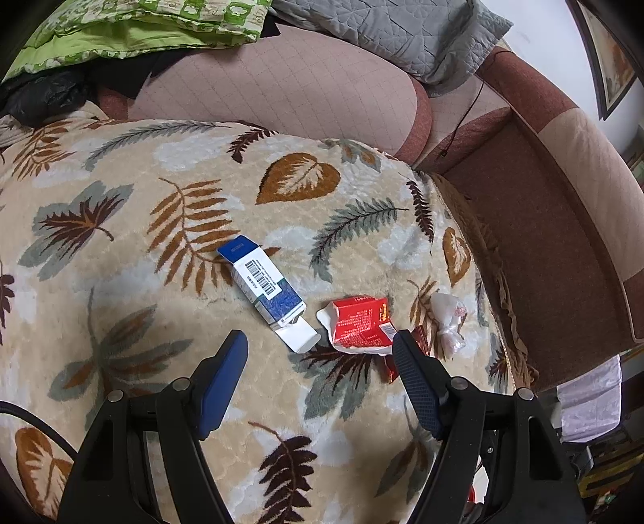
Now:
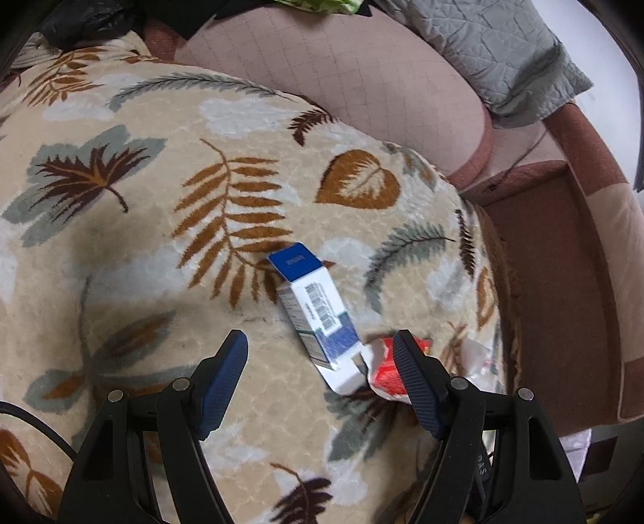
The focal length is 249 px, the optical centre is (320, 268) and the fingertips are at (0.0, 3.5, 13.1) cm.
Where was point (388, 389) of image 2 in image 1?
[351, 346]
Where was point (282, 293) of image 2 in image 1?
[234, 275]
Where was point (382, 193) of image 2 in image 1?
[320, 183]
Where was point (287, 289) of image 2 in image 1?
[234, 270]
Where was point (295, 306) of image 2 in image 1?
[242, 281]
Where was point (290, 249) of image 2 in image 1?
[234, 241]
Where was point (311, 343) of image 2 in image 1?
[262, 310]
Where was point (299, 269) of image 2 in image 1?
[240, 253]
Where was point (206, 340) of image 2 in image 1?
[181, 320]
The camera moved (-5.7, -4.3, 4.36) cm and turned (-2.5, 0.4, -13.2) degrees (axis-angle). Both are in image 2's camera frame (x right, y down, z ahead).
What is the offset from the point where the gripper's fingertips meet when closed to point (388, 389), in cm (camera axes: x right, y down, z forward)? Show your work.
Match in image 1: (351, 346)
Lens distortion: too large to triangulate
Depth by eye ~ 21.7 cm
Right of the camera ~ 6.7 cm
Down from the camera ~ 12.0 cm
From the fingertips = (right, down, depth) - fingertips = (6.7, 12.0, 21.7) - (0.0, 3.5, 13.1) = (6.7, 8.5, 8.6) cm
Is that point where the fingertips would close? no
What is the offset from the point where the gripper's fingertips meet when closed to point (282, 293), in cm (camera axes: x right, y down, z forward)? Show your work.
Match in image 1: (234, 275)
Lens distortion: too large to triangulate
Depth by eye ~ 19.3 cm
Right of the camera = (x - centre x) * depth / focal length = (282 - 320) * 19.3 / 249 = -2.9 cm
Down from the camera = (y - centre y) * depth / focal length = (293 - 268) * 19.3 / 249 = 1.9 cm
From the fingertips = (right, down, depth) - fingertips = (-2.9, 1.9, 19.3) - (0.0, 3.5, 13.1) = (-2.9, -1.6, 6.2) cm
Is that point where the fingertips would close? no
